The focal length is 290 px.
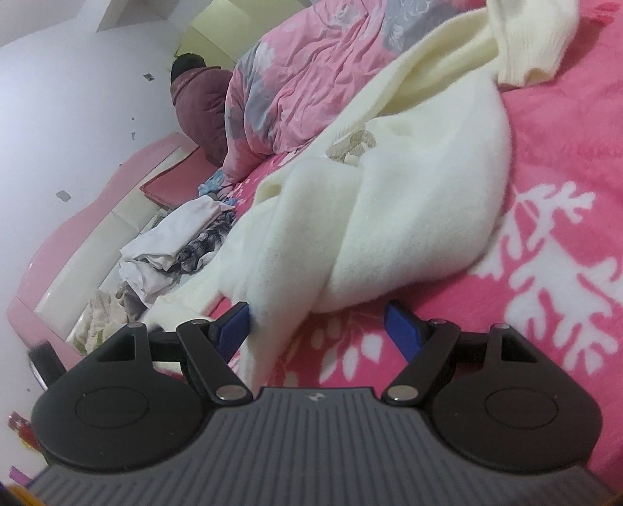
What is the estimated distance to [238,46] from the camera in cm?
183.2

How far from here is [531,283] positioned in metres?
0.090

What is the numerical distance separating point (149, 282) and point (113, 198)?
97.7cm

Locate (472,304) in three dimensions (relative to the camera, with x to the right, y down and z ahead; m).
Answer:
(0.066, 0.026, 0.108)

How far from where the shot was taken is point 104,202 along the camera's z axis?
1.174 meters

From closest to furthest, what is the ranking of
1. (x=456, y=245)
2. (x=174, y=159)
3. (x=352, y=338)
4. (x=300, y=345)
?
(x=456, y=245) → (x=352, y=338) → (x=300, y=345) → (x=174, y=159)

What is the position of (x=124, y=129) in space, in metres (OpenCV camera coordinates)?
(-1.204, -0.715, 1.443)

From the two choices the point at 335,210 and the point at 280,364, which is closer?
the point at 335,210

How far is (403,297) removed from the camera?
0.142 meters

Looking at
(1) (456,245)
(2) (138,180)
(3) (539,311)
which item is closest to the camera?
(3) (539,311)

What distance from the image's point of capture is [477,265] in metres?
0.118

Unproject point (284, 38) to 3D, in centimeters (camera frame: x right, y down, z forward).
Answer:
(-10.0, -64.5, 75.2)

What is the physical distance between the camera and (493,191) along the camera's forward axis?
121 mm

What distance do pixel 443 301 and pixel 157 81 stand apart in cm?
244.6

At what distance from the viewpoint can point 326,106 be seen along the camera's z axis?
58.6cm

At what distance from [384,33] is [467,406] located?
0.584 m

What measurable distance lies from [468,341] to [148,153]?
5.978ft

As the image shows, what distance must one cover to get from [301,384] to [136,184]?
5.107 ft

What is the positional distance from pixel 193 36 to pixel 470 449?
2.692 m

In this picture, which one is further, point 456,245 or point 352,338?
point 352,338

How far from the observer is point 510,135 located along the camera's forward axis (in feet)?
0.465

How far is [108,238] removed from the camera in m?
1.107

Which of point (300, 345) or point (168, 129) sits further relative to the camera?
point (168, 129)
